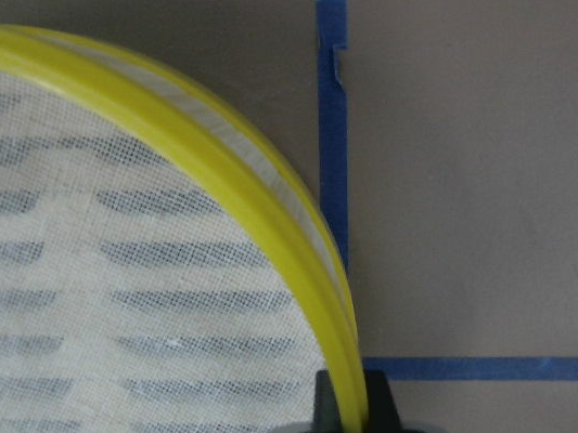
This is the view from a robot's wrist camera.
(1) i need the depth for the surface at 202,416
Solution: 16.2 cm
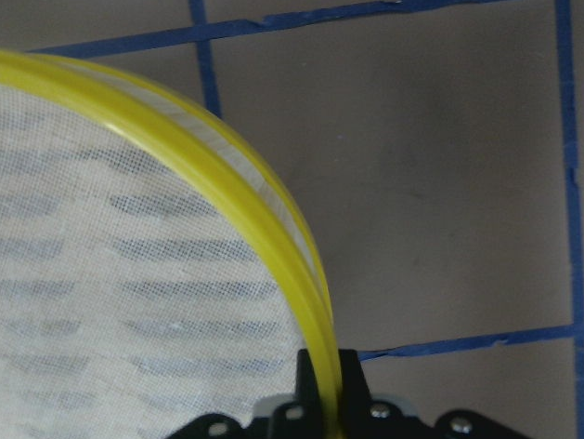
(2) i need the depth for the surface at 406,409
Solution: 11.9 cm
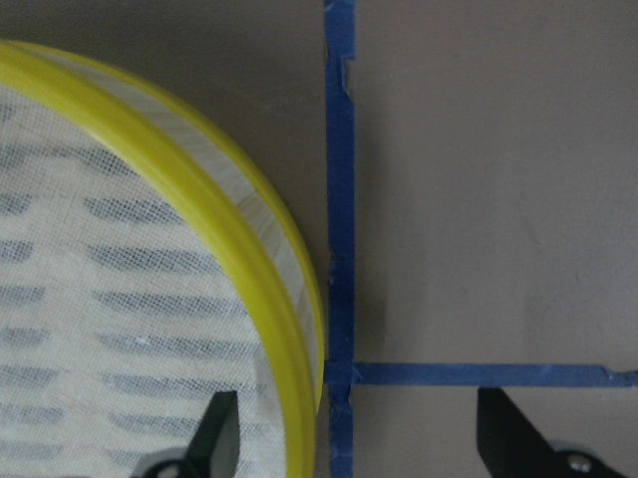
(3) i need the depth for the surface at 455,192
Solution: 16.4 cm
